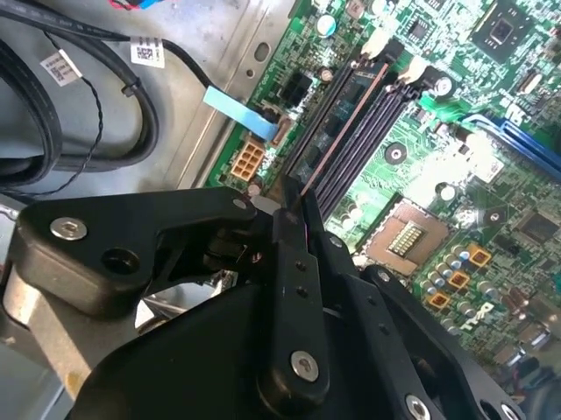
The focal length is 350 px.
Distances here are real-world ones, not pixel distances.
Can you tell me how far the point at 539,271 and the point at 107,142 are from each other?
0.896ft

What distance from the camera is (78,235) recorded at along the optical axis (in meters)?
0.069

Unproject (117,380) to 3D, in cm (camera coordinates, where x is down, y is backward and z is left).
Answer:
(2.6, -5.3, 2.5)

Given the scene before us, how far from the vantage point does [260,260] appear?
0.350ft

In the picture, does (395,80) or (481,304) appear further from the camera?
(481,304)

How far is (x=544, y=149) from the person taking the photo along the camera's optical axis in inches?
6.93

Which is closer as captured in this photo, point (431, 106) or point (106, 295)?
point (106, 295)

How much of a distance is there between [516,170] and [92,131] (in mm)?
232

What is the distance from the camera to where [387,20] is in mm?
156

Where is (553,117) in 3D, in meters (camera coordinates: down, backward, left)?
(-0.048, -0.178, -0.142)

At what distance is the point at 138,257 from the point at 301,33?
130 millimetres

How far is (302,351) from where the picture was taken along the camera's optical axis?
6.6 centimetres

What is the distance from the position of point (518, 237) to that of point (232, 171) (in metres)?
0.176

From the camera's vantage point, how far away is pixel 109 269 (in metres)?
0.067

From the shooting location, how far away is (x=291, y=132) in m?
0.173

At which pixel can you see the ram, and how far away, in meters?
(342, 131), 0.171 meters

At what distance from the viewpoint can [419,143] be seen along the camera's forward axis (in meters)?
0.181
